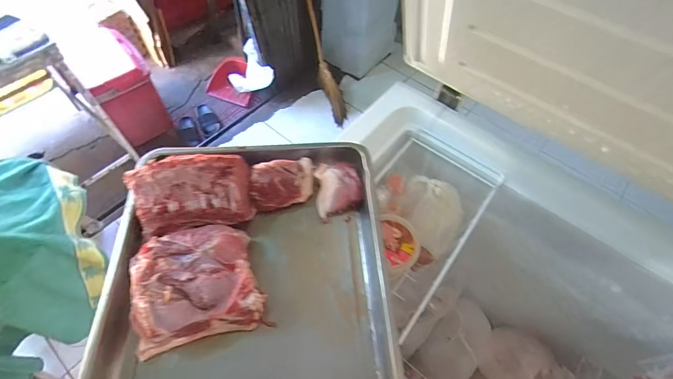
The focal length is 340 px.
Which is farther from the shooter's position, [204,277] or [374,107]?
[374,107]

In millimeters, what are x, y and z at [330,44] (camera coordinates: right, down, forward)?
(-33, -821, 1901)

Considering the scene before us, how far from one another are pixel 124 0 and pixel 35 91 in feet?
2.680

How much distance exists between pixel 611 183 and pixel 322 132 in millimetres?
1251

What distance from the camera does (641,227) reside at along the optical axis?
54.6 cm

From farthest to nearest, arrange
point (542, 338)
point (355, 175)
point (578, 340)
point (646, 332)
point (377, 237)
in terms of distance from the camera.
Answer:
point (542, 338), point (578, 340), point (646, 332), point (355, 175), point (377, 237)

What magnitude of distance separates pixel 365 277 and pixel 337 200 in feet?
0.440

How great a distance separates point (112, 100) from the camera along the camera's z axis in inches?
56.95

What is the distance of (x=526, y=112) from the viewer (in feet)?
1.780

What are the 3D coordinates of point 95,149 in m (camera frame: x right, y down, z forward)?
(-1.188, -0.198, 1.656)

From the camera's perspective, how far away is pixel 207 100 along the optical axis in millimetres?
1888

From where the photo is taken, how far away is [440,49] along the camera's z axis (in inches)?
21.49

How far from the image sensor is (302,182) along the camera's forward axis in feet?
1.871

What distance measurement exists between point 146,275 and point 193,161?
0.175 metres

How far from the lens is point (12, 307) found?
738 millimetres

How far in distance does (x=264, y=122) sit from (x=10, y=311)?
47.48 inches

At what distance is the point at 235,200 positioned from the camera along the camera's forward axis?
52.1 centimetres

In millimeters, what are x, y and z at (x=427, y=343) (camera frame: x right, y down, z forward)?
(246, 415, 908)

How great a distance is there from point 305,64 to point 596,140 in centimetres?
152.7

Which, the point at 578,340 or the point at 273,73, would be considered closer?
the point at 578,340

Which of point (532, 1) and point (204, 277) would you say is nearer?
point (532, 1)

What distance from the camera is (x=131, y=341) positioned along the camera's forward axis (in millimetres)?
456

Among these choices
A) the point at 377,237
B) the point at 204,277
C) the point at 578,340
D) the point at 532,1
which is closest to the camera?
the point at 532,1
